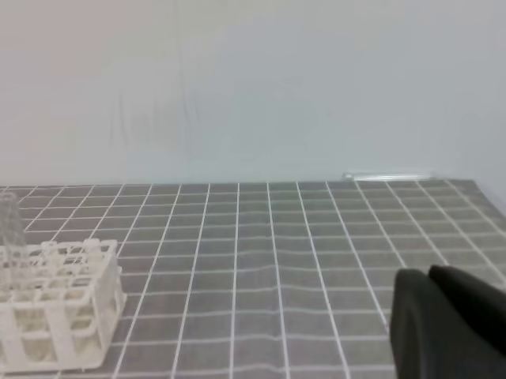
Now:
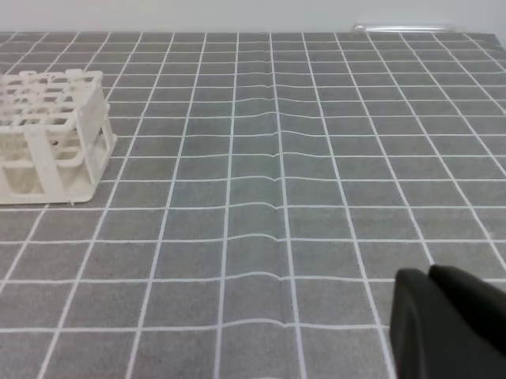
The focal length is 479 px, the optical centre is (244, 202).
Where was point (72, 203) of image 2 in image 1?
[83, 369]
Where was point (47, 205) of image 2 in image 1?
[59, 372]
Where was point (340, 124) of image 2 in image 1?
[335, 277]
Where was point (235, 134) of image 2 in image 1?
[237, 289]
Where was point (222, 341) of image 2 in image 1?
out of view
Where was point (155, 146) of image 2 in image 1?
[162, 304]
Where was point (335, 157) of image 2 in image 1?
[333, 314]
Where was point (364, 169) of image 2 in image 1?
[361, 326]
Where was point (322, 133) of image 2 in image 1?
[320, 287]
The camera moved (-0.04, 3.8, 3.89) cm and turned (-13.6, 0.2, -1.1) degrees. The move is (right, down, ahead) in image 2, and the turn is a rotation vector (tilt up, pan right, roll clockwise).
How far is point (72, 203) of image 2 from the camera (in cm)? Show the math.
In image 1: (83, 369)
Lens distortion: small
With the camera's turn undone = (83, 369) rotated by (13.6, -0.2, 1.1) degrees = (87, 246)
Shift in y = 246 - 203 = 43 px
Pixels from centre = 246 - 202 = 44 px
Depth = (focal length * move down - pixels from centre * move ahead) / shift = (479 * 3.8 - 44 * 3.89) / 43 = (1820.2 - 171.16) / 43 = 1649.04 / 43 = 38.3 cm
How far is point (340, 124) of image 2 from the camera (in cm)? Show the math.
In image 1: (335, 277)
Lens distortion: small
With the camera's turn undone = (335, 277) rotated by (13.6, -0.2, 1.1) degrees = (332, 164)
Shift in y = 164 - 124 = 40 px
Pixels from centre = 164 - 202 = -38 px
Depth = (focal length * move down - pixels from centre * move ahead) / shift = (479 * 3.8 - (-38) * 3.89) / 40 = (1820.2 - (-147.82)) / 40 = 1968.02 / 40 = 49.2 cm
